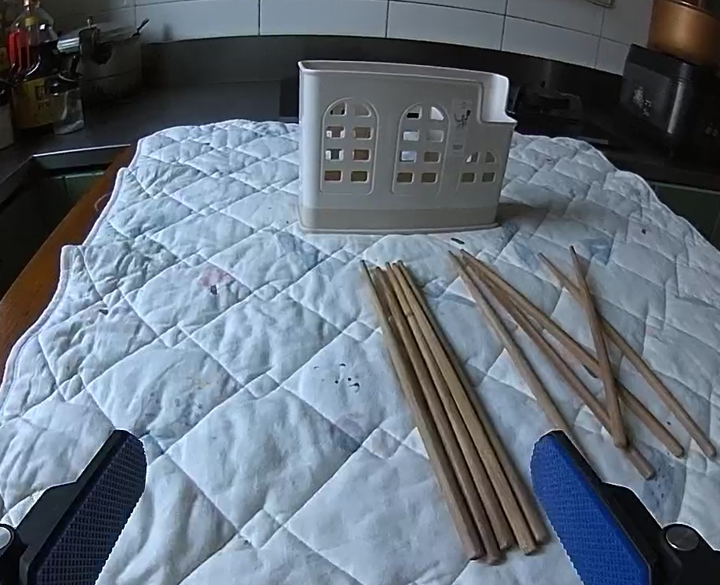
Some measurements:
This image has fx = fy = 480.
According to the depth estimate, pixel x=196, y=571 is 0.175 m from the camera.
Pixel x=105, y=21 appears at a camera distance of 0.989 m.
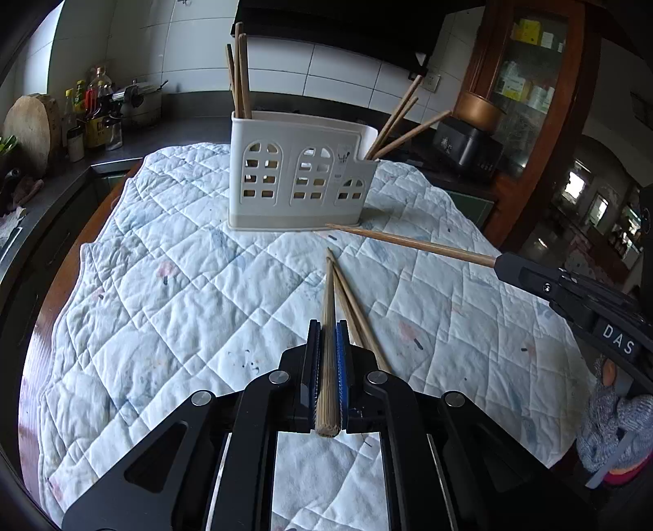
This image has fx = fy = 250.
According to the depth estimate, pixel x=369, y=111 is 1.052 m from the camera.
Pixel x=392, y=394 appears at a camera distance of 0.070 m.
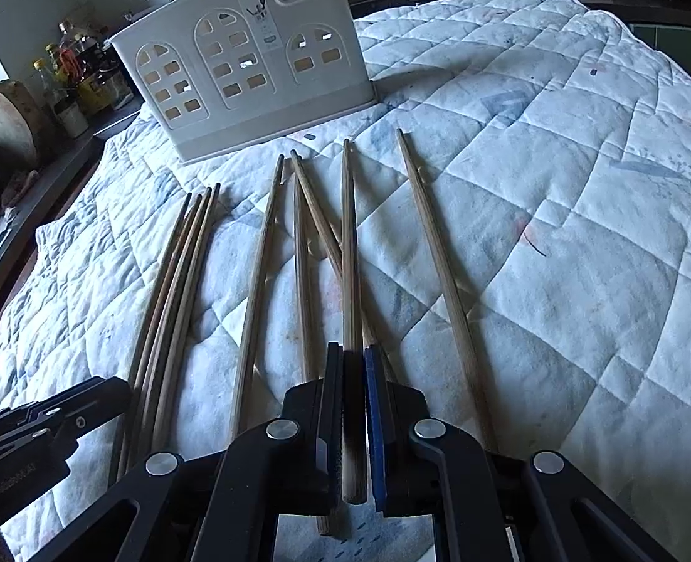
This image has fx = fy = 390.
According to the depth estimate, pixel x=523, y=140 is 0.216 m from the camera.
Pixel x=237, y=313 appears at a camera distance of 0.195 m.
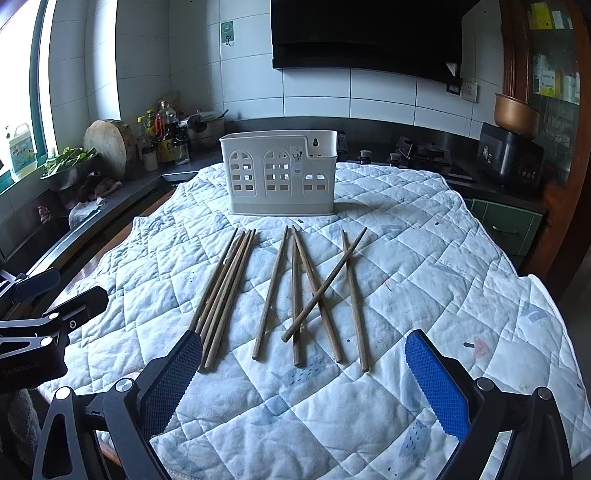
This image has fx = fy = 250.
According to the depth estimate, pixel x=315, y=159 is 0.391 m from the camera.
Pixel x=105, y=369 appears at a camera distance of 0.186 m.
